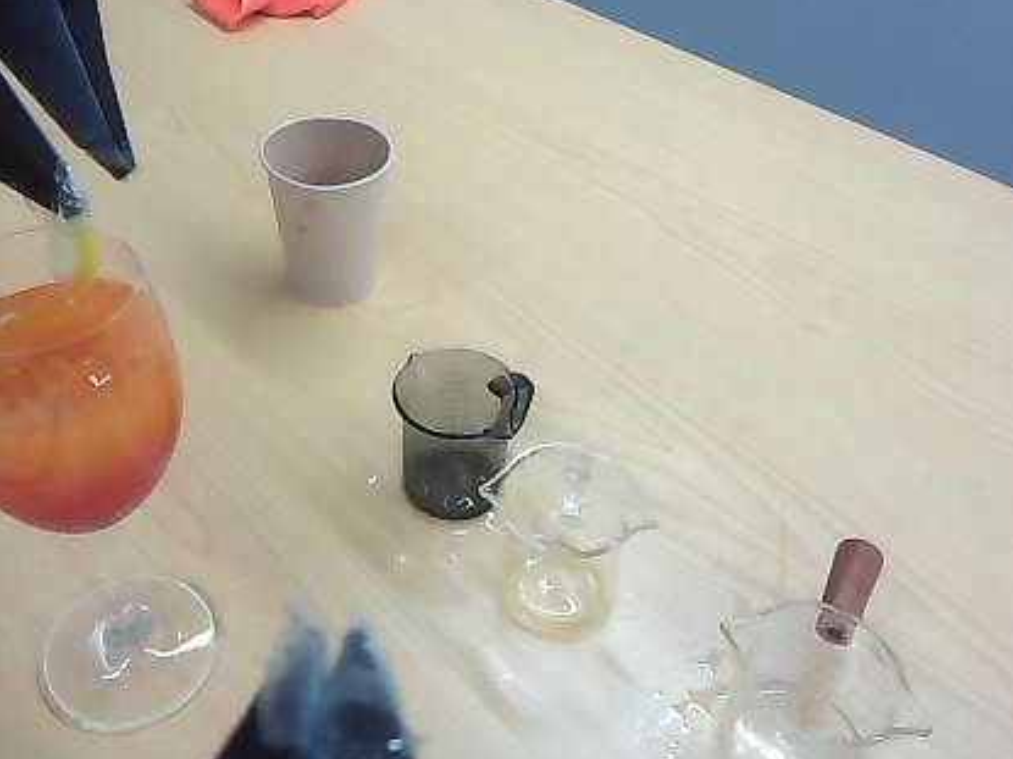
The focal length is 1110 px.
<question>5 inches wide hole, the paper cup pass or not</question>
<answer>Yes.</answer>
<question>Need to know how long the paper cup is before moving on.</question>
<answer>About 4.3 inches.</answer>
